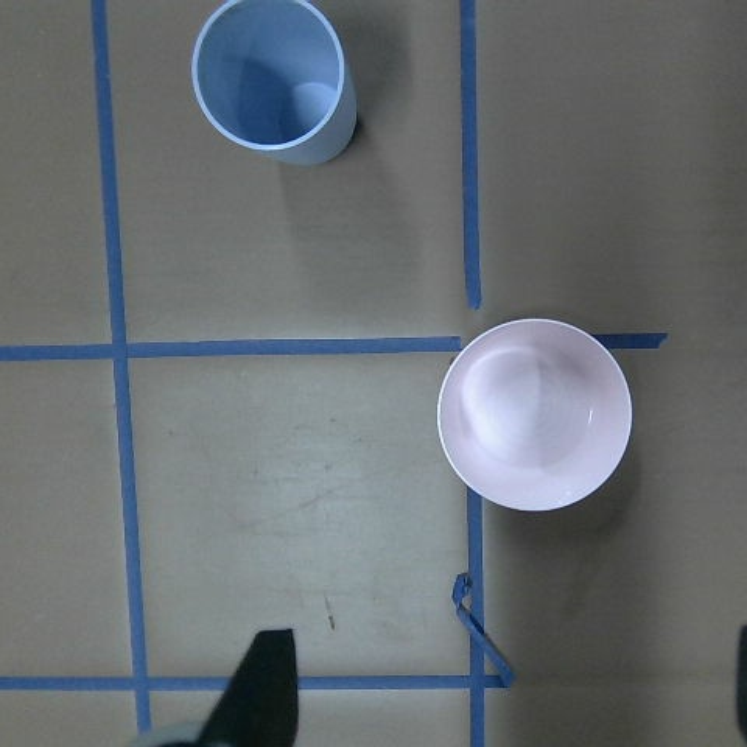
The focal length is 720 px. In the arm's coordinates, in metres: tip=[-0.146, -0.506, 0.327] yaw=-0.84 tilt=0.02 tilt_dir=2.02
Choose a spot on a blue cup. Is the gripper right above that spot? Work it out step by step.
Blue cup: pixel (271, 81)
Where the gripper would land: (494, 414)
Error right in the picture ≈ -0.137 m
Error up in the picture ≈ 0.211 m
Picture right, in the arm's axes = (cos(yaw), sin(yaw)) = (cos(-0.84), sin(-0.84)) = (0.667, -0.745)
Picture up, in the arm's axes = (-sin(yaw), cos(yaw)) = (0.745, 0.667)
Move = error right × picture right + error up × picture up = -0.137 × (0.667, -0.745) + 0.211 × (0.745, 0.667) = (0.066, 0.243) m
New position = tip + move = (-0.146, -0.506) + (0.066, 0.243) = (-0.080, -0.263) m
Length of the move = √(0.066² + 0.243²) = 0.252 m
Lined up (within 0.02 m)? 0.252 ≥ 0.02, so no
